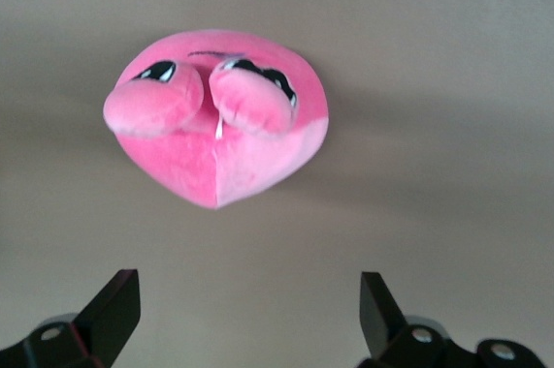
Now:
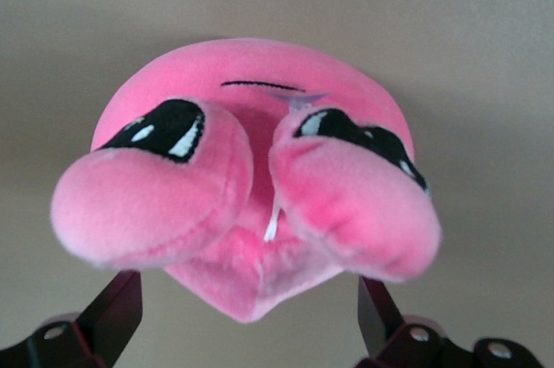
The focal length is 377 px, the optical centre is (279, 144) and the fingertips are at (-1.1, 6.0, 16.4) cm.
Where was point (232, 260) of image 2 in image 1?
[201, 157]
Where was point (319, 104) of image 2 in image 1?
[239, 57]
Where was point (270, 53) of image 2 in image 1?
[218, 36]
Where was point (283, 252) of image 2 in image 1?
[228, 145]
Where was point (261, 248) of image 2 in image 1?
[215, 144]
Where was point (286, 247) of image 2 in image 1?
[229, 142]
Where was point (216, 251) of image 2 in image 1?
[191, 151]
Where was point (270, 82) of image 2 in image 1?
[216, 52]
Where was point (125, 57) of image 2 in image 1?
[125, 52]
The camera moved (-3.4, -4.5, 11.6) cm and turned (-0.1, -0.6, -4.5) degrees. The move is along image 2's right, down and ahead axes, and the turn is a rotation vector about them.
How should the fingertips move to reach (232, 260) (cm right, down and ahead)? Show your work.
Match in image 1: (201, 157)
Lens distortion: small
Without the rotation = (201, 157) rotated by (0.1, 0.6, 4.5) degrees = (204, 150)
Disparity in y = 150 - 260 = -110 px
Pixels from centre = 150 - 144 = 6 px
Depth = (focal length * move down - pixels from centre * move ahead) / disparity = (377 * (-4.5) - 6 * 11.6) / (-110) = (-1696.5 - 69.6) / (-110) = -1766.1 / (-110) = 16.1 cm
Right of the camera = (x - centre x) * depth / focal length = (232 - 279) * 16.1 / 377 = -2.0 cm
Down from the camera = (y - centre y) * depth / focal length = (260 - 144) * 16.1 / 377 = 5.0 cm
From the fingertips = (right, down, depth) - fingertips = (-2.0, 5.0, 16.1) - (-1.1, 6.0, 16.4) = (-0.9, -1.0, -0.3) cm
Is that point where the fingertips would close? maybe
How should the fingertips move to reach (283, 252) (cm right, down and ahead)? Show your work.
Match in image 1: (228, 145)
Lens distortion: small
Without the rotation = (228, 145) rotated by (0.1, 0.6, 4.5) degrees = (232, 140)
Disparity in y = 140 - 252 = -112 px
Pixels from centre = 140 - 144 = -4 px
Depth = (focal length * move down - pixels from centre * move ahead) / disparity = (377 * (-4.5) - (-4) * 11.6) / (-112) = (-1696.5 - (-46.4)) / (-112) = -1650.1 / (-112) = 14.7 cm
Right of the camera = (x - centre x) * depth / focal length = (283 - 279) * 14.7 / 377 = 0.2 cm
Down from the camera = (y - centre y) * depth / focal length = (252 - 144) * 14.7 / 377 = 4.2 cm
From the fingertips = (right, down, depth) - fingertips = (0.2, 4.2, 14.7) - (-1.1, 6.0, 16.4) = (1.3, -1.8, -1.7) cm
Is that point where the fingertips would close? no
